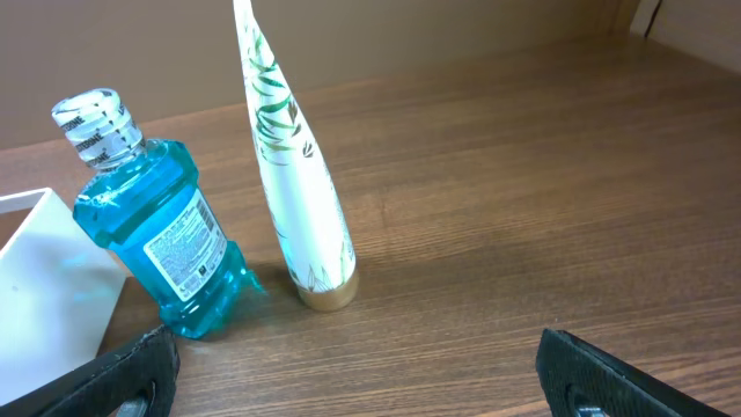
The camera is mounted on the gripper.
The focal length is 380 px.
Please say if the blue mouthwash bottle seen at (156,220) is on the left or right of the tool. Reply in plain English.
I'm going with left.
What horizontal-and-vertical displacement aligns the gripper with the white tube seen at (290,174) in cm? Reply in plain English.
4.3 centimetres to the left and 0.2 centimetres up should do it.
tcp to the blue mouthwash bottle seen at (156,220) along the approach axis, how far
(Unit: cm) Reply in plain English.
Looks like 12.4 centimetres.
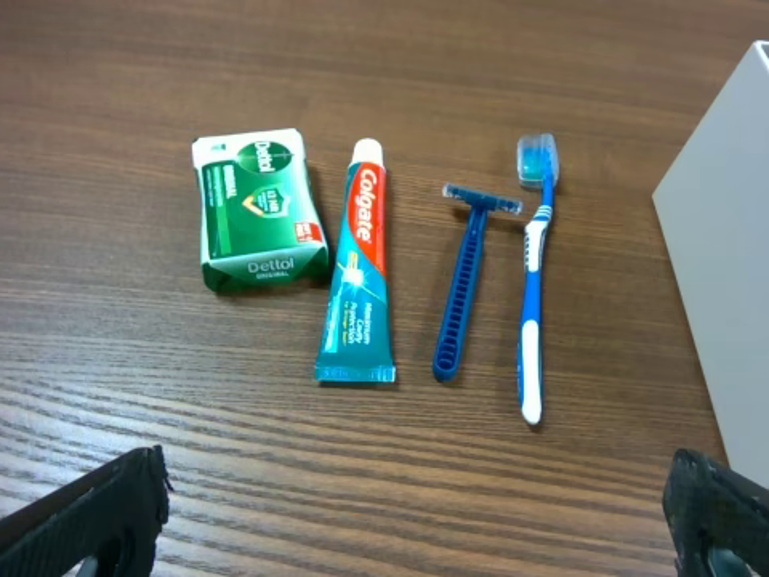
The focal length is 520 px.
Please say if the blue razor seen at (463,281) is on the left or right of the tool. Reply in plain English.
I'm going with right.
tcp to the blue razor seen at (463,281) along the approach axis, how far
(Unit: cm) Reply in plain English.
Looks like 16.4 centimetres.
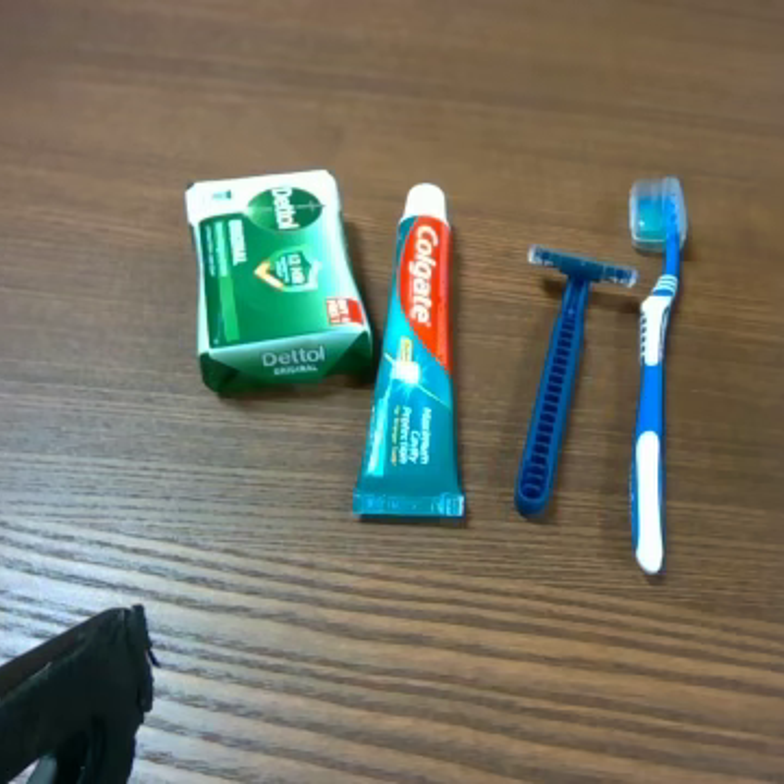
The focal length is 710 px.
Please say if the Dettol soap packet seen at (271,312) is on the left or right of the tool. Reply in plain English.
I'm going with left.
tcp to the Dettol soap packet seen at (271,312) along the approach axis, how far
(Unit: cm) Reply in plain English.
Looks like 15.2 centimetres.
